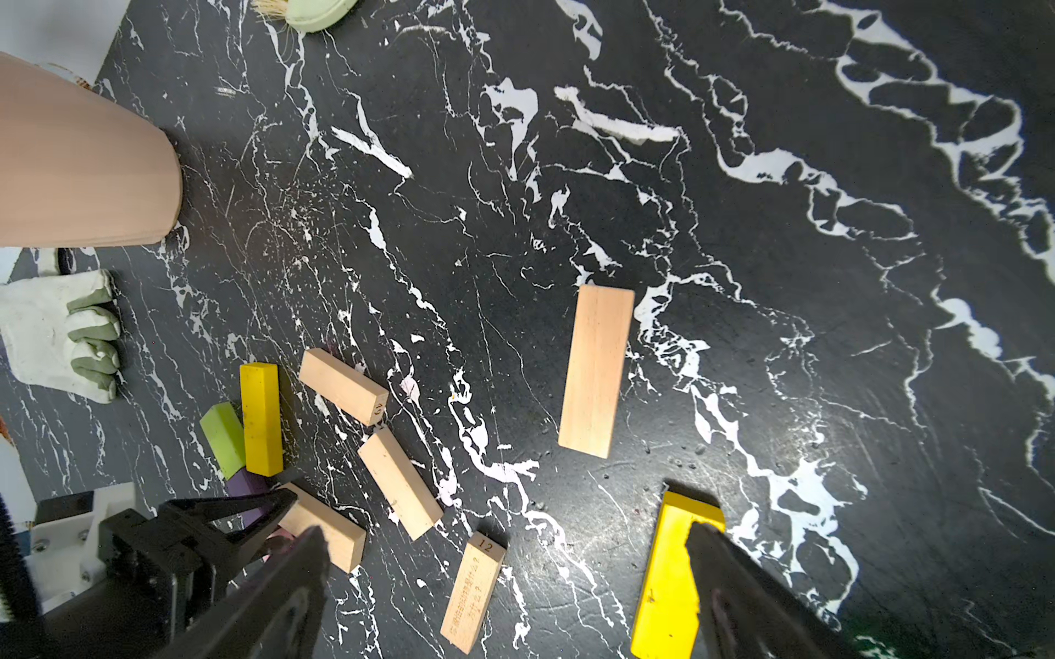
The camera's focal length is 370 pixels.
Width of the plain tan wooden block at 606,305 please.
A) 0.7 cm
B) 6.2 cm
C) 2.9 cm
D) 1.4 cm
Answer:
C
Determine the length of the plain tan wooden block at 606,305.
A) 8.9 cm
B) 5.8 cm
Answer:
A
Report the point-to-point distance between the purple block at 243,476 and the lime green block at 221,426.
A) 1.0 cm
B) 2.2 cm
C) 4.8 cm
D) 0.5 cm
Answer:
C
